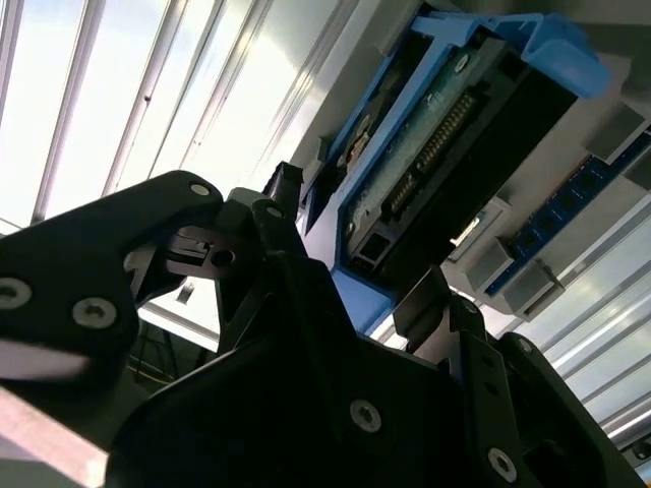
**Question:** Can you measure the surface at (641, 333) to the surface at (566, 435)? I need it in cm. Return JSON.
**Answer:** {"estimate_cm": 31.3}

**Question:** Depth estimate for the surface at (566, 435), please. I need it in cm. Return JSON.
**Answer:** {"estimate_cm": 9.1}

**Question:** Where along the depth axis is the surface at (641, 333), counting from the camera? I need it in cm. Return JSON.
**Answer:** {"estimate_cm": 32.6}

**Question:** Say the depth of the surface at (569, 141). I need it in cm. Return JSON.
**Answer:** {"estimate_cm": 24.2}

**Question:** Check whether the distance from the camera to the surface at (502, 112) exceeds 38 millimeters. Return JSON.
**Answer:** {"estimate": true}

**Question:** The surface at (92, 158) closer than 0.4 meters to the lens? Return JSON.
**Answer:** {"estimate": true}

